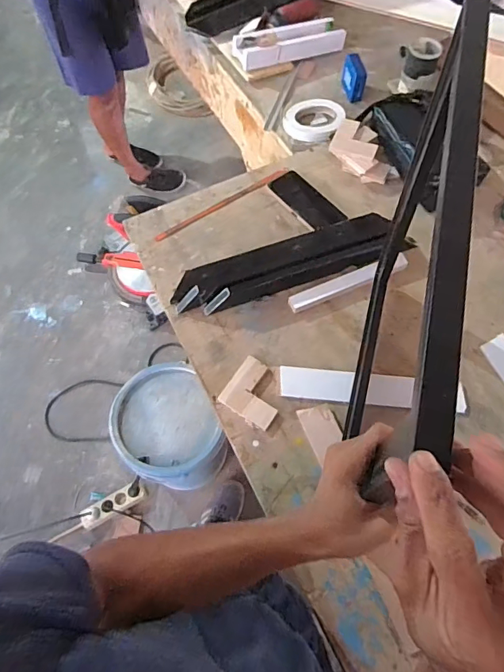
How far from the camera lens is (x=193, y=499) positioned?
1442mm

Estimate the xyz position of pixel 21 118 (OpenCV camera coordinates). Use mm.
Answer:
(-1016, -955, 2027)

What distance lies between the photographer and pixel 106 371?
1613 millimetres

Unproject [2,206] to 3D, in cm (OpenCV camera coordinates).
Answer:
(-100.9, -52.2, 186.4)

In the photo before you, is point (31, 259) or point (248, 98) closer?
point (248, 98)

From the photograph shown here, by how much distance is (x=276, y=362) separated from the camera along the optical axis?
750mm

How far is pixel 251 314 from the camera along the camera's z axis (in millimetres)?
792

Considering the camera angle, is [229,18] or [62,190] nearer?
[229,18]

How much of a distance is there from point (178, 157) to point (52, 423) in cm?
128.2

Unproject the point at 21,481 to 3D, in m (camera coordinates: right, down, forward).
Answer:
(-0.723, 0.457, 1.443)

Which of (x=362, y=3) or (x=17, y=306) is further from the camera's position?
(x=17, y=306)

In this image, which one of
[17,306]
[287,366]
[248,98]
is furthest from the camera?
[17,306]

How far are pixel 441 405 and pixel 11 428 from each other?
1571 mm

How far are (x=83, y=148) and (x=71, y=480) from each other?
148.9cm

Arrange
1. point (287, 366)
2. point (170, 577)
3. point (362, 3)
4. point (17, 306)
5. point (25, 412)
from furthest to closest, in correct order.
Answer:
point (17, 306)
point (25, 412)
point (362, 3)
point (287, 366)
point (170, 577)

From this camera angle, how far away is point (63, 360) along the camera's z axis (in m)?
1.626

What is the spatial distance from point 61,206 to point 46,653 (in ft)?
6.154

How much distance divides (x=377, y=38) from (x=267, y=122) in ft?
1.377

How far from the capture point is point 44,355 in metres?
1.633

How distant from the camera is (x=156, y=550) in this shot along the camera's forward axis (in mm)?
423

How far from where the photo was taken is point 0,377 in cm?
159.8

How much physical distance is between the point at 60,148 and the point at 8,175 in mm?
248

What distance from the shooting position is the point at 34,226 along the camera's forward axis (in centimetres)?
182.4
